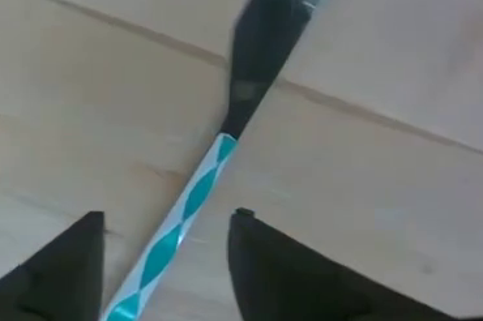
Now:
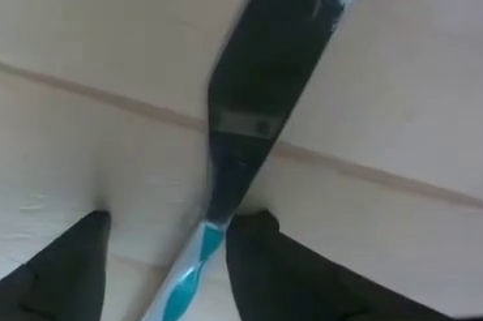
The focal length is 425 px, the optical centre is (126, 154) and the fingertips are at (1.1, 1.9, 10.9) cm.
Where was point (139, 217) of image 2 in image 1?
[167, 130]
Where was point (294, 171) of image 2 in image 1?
[287, 100]
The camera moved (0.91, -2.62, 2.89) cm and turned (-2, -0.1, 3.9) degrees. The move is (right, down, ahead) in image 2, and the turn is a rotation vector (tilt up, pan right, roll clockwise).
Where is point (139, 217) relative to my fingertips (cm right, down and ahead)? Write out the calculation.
In image 1: (167, 130)
Lens distortion: small
Without the rotation = (167, 130) rotated by (2, 0.1, -3.9) degrees = (166, 112)
Shift in y = 112 - 217 = -105 px
Pixels from centre = 112 - 154 = -42 px
Depth = (focal length * move down - pixels from centre * move ahead) / shift = (425 * (-2.62) - (-42) * 2.89) / (-105) = (-1113.5 - (-121.38)) / (-105) = -992.12 / (-105) = 9.4 cm
Right of the camera = (x - centre x) * depth / focal length = (139 - 126) * 9.4 / 425 = 0.3 cm
Down from the camera = (y - centre y) * depth / focal length = (217 - 154) * 9.4 / 425 = 1.4 cm
From the fingertips = (right, down, depth) - fingertips = (0.3, 1.4, 9.4) - (1.1, 1.9, 10.9) = (-0.8, -0.5, -1.5) cm
Would the fingertips close on that exact spot? yes
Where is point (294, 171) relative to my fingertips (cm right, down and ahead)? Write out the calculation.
In image 1: (287, 100)
Lens distortion: small
Without the rotation = (287, 100) rotated by (2, 0.1, -3.9) degrees = (284, 74)
Shift in y = 74 - 171 = -97 px
Pixels from centre = 74 - 154 = -80 px
Depth = (focal length * move down - pixels from centre * move ahead) / shift = (425 * (-2.62) - (-80) * 2.89) / (-97) = (-1113.5 - (-231.2)) / (-97) = -882.3 / (-97) = 9.1 cm
Right of the camera = (x - centre x) * depth / focal length = (294 - 126) * 9.1 / 425 = 3.6 cm
Down from the camera = (y - centre y) * depth / focal length = (171 - 154) * 9.1 / 425 = 0.4 cm
From the fingertips = (right, down, depth) - fingertips = (3.6, 0.4, 9.1) - (1.1, 1.9, 10.9) = (2.5, -1.5, -1.8) cm
Would the fingertips close on that exact spot? no
